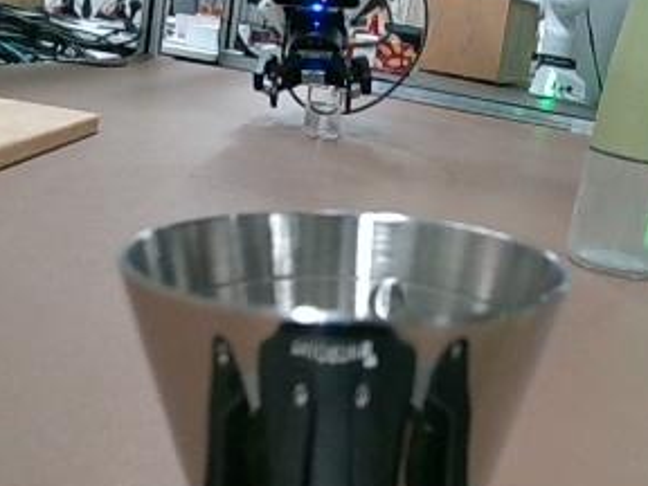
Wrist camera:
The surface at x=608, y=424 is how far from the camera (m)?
The surface at x=608, y=424 sits about 0.350 m away.
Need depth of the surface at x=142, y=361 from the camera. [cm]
It's roughly 34.9 cm from the lens.
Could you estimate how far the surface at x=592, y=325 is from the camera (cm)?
47.9 cm from the camera.
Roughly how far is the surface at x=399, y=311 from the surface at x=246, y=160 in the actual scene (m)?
Around 0.678 m.
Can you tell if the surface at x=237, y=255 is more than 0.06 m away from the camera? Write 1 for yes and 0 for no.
1
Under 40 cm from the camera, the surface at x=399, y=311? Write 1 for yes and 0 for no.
1
